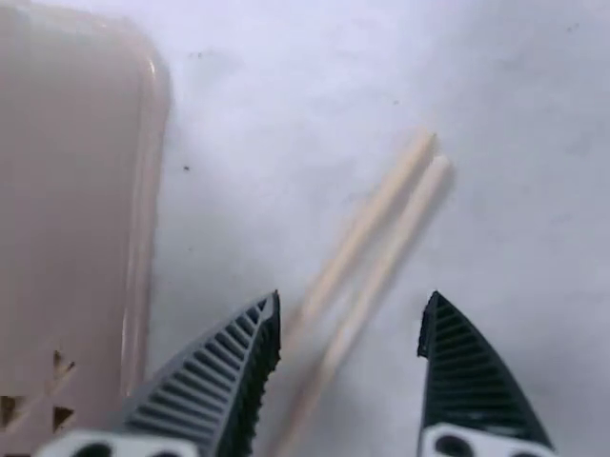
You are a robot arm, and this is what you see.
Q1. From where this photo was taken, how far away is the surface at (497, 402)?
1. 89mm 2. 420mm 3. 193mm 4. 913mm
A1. 1.

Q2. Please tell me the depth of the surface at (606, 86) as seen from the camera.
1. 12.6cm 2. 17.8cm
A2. 1.

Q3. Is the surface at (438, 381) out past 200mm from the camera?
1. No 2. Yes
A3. 1.

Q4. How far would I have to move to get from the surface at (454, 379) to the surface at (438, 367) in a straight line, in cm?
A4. 0.5cm.

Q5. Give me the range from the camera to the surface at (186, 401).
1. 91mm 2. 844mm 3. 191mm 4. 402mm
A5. 1.

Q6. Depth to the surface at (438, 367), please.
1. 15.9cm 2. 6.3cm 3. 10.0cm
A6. 3.

